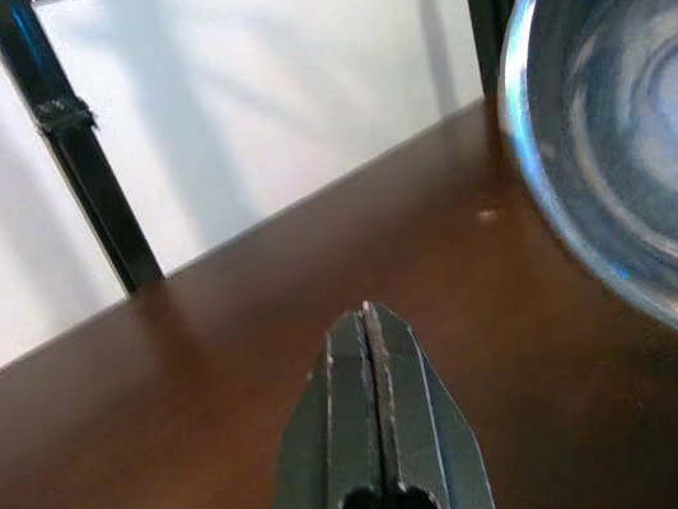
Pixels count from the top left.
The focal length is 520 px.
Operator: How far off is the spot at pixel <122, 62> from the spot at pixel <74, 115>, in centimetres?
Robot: 10.6 centimetres
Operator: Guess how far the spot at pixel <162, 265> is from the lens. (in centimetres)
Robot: 60.6 centimetres
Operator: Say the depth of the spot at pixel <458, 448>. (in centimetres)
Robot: 7.3 centimetres
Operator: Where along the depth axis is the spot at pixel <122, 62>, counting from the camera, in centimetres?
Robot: 55.9 centimetres
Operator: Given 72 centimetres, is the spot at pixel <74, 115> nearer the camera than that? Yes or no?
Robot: yes
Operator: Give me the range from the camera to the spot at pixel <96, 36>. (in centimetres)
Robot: 53.5 centimetres
